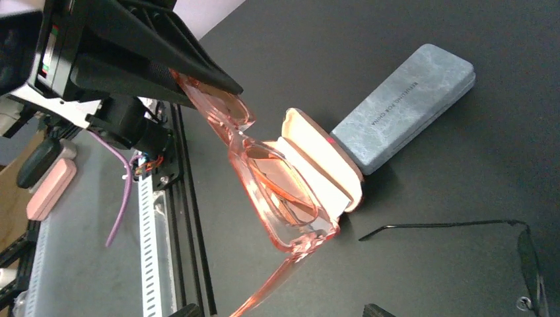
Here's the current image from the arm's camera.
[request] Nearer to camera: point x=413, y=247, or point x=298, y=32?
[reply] point x=413, y=247
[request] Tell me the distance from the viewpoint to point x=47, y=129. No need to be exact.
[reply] roughly 98 cm
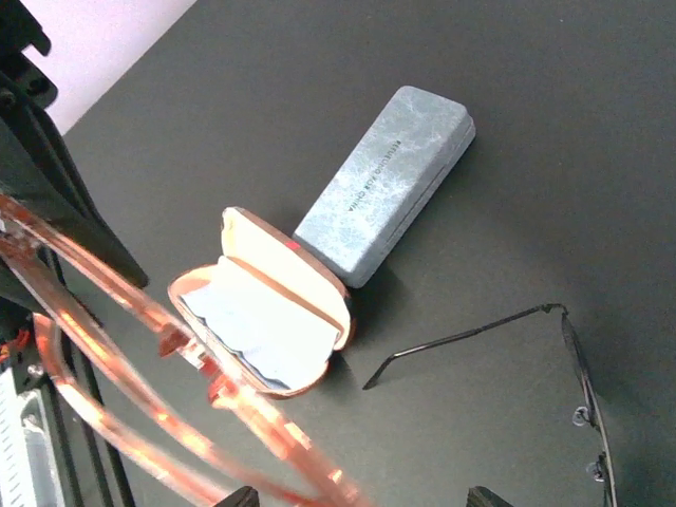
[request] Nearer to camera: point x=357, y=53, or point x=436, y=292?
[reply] point x=436, y=292
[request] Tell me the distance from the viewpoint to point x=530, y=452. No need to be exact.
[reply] roughly 26 cm
